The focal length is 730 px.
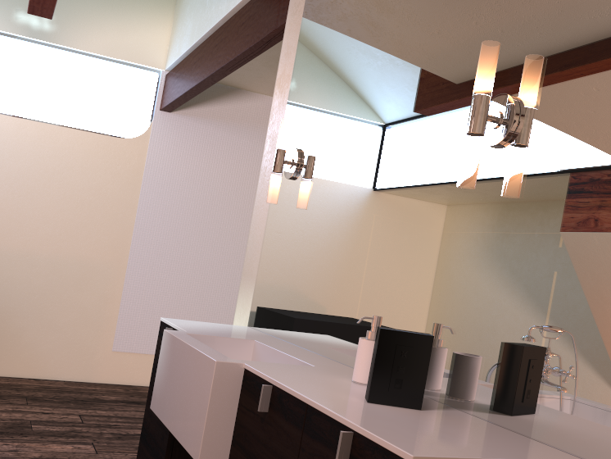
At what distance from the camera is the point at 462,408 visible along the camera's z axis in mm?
1603

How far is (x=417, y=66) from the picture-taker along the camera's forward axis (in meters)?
2.09

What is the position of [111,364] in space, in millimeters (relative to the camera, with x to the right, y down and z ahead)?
(-1534, 1067, 5689)

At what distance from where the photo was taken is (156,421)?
2602 mm

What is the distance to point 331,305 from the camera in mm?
2295

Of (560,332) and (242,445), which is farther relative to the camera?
(242,445)

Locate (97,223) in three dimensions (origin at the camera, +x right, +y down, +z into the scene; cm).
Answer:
(-161, -5, 562)

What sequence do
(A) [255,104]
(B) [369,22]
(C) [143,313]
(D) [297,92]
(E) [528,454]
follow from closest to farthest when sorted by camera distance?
(E) [528,454] → (B) [369,22] → (D) [297,92] → (C) [143,313] → (A) [255,104]

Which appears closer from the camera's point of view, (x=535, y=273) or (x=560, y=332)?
(x=560, y=332)

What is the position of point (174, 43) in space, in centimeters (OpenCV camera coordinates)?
(-102, -143, 570)

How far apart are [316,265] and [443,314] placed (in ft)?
2.56

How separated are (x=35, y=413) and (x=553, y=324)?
3.82m

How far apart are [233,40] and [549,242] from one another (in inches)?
119

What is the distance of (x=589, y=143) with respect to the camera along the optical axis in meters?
1.41

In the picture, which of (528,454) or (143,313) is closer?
(528,454)

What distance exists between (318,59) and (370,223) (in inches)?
36.2

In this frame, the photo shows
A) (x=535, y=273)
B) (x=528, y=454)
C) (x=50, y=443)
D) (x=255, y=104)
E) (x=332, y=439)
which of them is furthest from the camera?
(x=255, y=104)

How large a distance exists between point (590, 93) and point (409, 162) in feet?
2.13

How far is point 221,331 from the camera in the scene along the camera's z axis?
2600 millimetres

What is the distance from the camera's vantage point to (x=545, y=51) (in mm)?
1593

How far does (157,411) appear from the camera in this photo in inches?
90.3

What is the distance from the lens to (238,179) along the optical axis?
6074 millimetres

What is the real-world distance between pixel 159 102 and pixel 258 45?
227 centimetres
